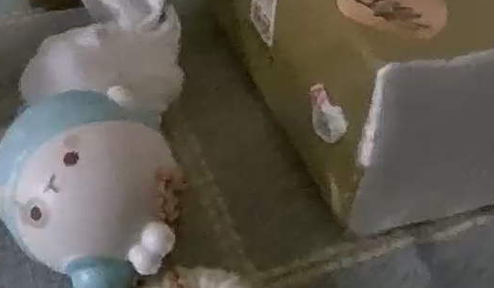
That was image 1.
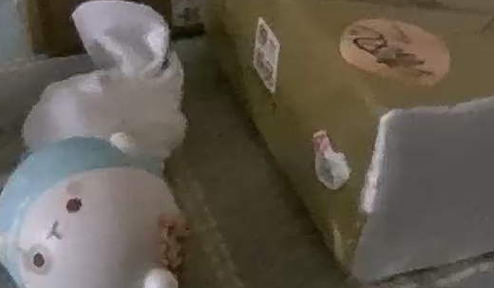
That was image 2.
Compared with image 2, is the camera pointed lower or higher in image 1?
Lower.

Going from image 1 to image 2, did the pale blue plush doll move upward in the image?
No.

